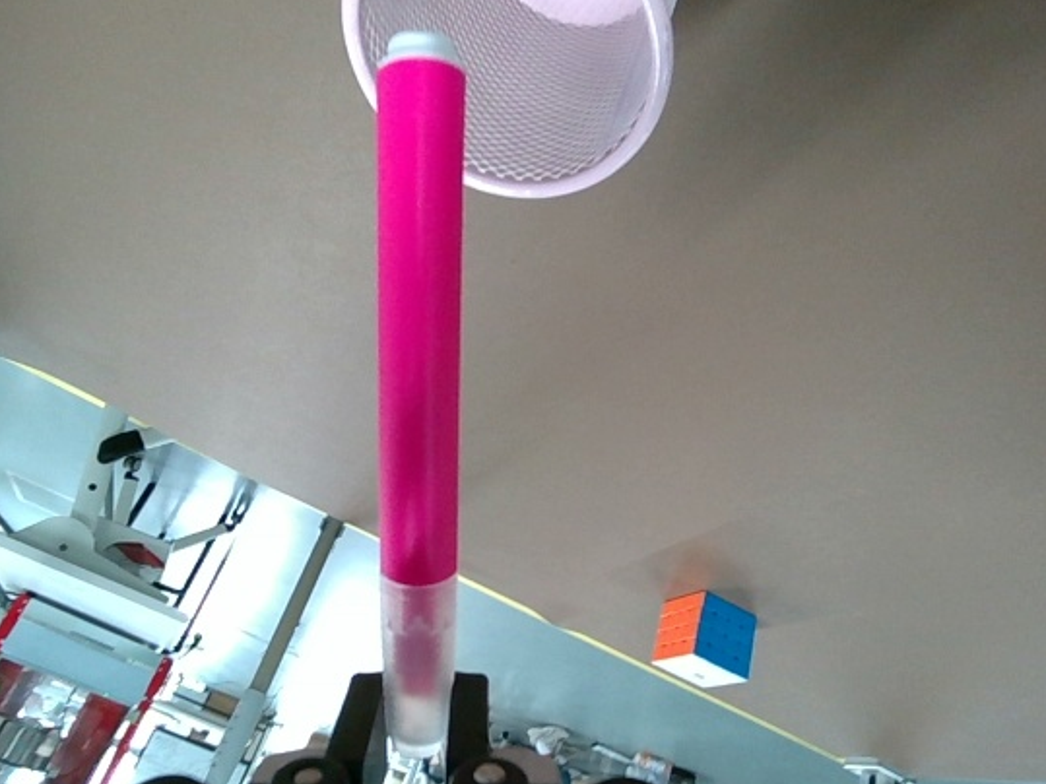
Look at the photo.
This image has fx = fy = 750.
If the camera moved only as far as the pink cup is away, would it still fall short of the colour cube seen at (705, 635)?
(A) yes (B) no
A
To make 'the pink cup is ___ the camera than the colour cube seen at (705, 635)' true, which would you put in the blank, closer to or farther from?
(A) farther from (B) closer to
B
